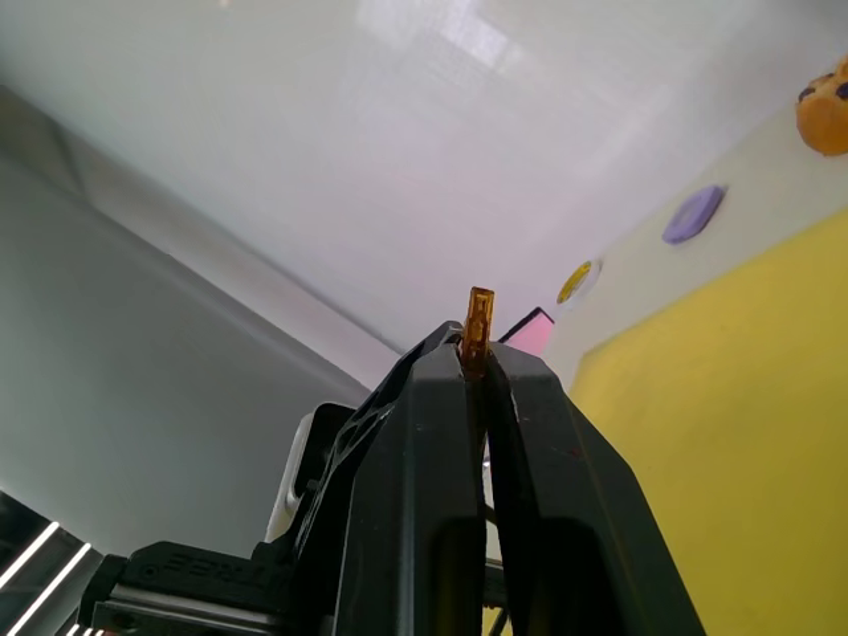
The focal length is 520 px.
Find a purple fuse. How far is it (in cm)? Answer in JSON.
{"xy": [690, 219], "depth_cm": 55.4}
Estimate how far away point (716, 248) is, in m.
0.49
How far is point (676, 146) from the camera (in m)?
0.68
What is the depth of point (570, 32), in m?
0.64
